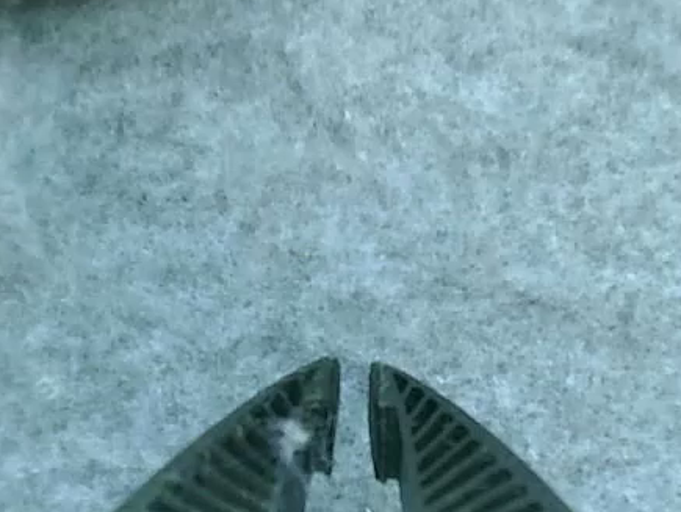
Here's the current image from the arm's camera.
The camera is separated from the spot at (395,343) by 0.14m.
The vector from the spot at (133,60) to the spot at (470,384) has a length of 0.10m.
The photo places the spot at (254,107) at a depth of 0.15m.
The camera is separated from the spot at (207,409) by 0.14m.
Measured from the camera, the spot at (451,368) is 0.14m away.
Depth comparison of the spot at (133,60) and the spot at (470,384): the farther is the spot at (133,60).
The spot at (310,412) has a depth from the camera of 0.11m.
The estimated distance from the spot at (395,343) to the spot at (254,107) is 0.06m.
